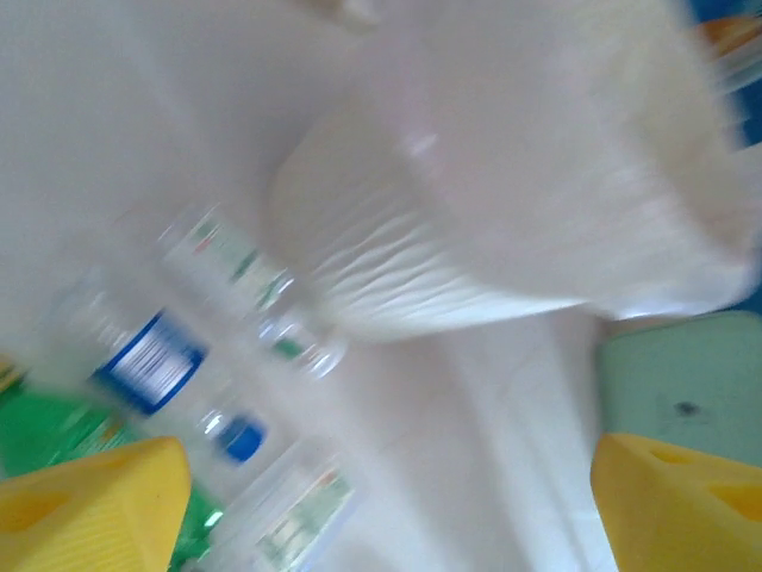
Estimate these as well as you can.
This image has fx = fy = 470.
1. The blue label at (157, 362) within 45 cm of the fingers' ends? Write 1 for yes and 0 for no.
1
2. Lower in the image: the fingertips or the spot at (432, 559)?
the spot at (432, 559)
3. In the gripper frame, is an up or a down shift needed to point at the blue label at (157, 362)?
down
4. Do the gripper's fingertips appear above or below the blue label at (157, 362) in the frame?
below
